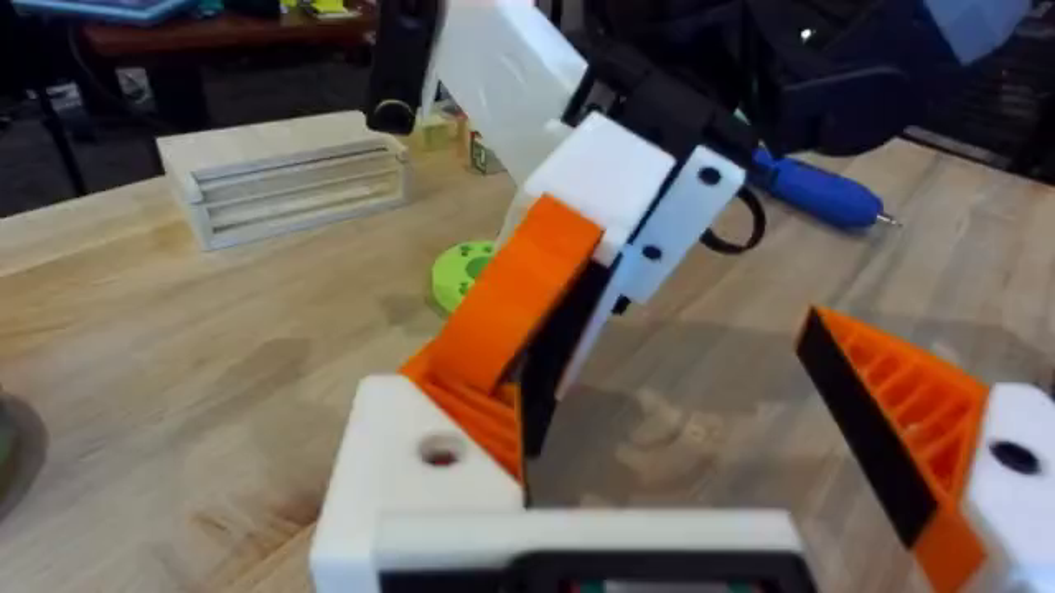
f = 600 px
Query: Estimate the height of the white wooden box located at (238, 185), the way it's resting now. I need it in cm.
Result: 5.4
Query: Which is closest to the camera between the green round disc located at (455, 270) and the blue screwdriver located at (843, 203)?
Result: green round disc
